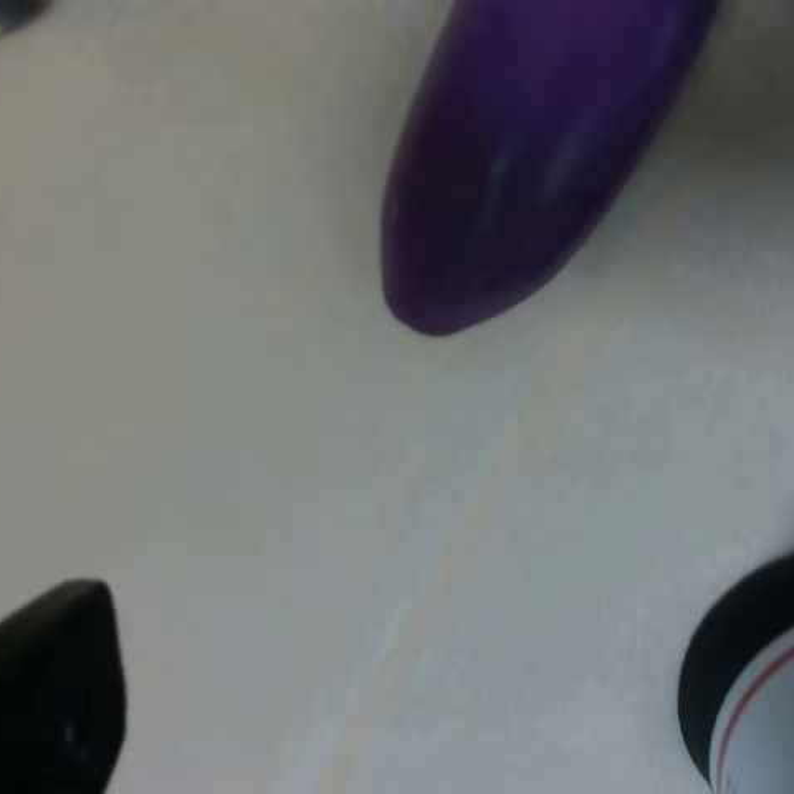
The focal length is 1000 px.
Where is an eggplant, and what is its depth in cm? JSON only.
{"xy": [528, 149], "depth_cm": 21.6}
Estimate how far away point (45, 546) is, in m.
0.251
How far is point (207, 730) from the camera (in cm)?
26.5
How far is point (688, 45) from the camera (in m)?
0.221
